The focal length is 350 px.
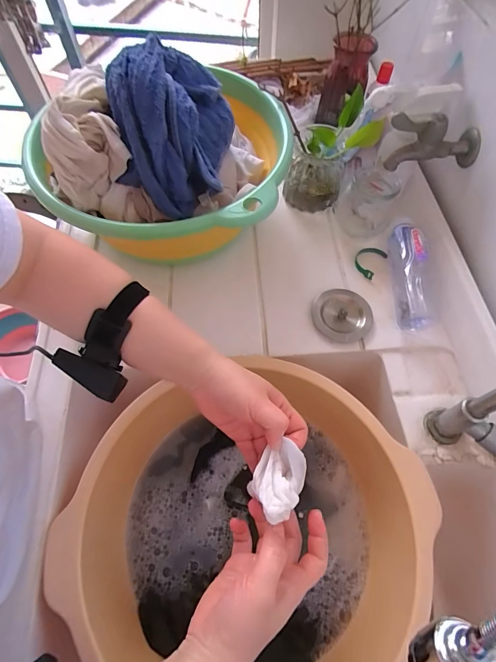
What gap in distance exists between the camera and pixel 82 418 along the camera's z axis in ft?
1.46

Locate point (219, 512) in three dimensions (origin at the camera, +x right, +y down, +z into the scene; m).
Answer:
(-0.039, 0.247, 0.479)

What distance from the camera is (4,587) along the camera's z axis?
0.33 metres

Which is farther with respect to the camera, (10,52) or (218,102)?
(10,52)

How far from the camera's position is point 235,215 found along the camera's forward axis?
40.9cm

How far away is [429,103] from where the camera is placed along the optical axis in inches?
19.53

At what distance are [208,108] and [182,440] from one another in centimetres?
45.9

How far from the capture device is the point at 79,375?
349mm

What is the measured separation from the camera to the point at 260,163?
20.80 inches

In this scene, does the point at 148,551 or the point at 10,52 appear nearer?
the point at 148,551

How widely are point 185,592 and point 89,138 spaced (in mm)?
562

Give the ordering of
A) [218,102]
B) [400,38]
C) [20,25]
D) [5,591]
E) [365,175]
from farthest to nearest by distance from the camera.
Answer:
[20,25], [400,38], [365,175], [218,102], [5,591]

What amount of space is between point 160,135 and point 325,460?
46.9cm

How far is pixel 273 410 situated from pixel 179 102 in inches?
13.53

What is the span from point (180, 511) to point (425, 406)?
358mm

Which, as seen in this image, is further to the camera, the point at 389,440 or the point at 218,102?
the point at 218,102

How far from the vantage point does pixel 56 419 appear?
0.44m

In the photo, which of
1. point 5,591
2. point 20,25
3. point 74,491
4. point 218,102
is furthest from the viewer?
point 20,25

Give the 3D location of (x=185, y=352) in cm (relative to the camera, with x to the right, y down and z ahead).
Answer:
(-6.1, 2.1, 34.4)

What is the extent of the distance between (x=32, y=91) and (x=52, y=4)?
25.4 centimetres

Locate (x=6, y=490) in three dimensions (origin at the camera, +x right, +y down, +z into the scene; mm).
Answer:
(-234, 155, 341)

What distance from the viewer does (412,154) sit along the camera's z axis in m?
0.49

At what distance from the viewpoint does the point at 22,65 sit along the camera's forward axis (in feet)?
3.58
